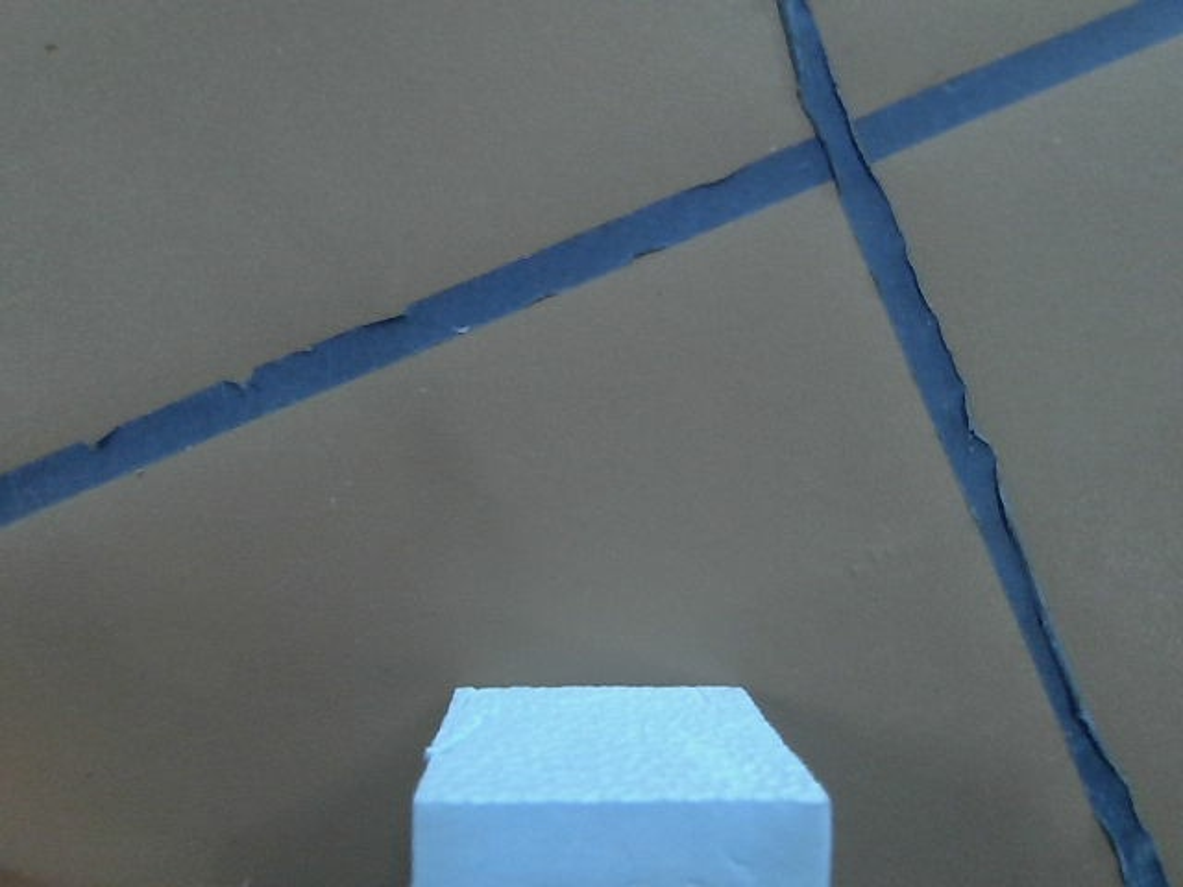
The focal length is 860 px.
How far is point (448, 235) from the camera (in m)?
0.177
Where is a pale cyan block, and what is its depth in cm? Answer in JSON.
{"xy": [551, 786], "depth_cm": 12.4}
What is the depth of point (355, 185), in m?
0.176
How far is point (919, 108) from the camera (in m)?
0.181
